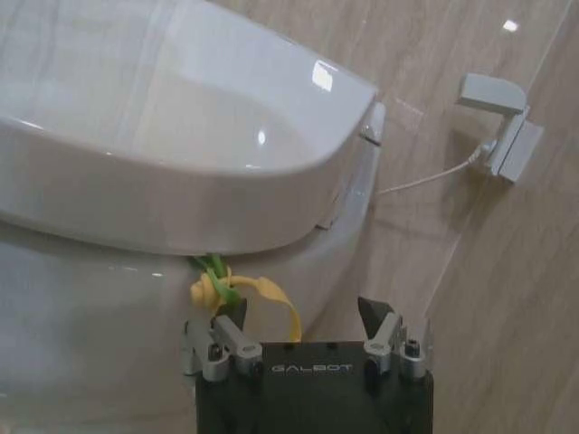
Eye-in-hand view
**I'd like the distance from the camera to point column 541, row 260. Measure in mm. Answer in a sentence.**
Seen from the camera, point column 541, row 260 lies at a depth of 417 mm.

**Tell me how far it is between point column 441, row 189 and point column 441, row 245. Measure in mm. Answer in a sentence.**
Between point column 441, row 189 and point column 441, row 245, the distance is 103 mm.

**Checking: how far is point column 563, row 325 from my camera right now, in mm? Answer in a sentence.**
The camera's distance to point column 563, row 325 comes out to 342 mm.

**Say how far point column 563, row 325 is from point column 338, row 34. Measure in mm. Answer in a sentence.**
The distance of point column 563, row 325 from point column 338, row 34 is about 637 mm.

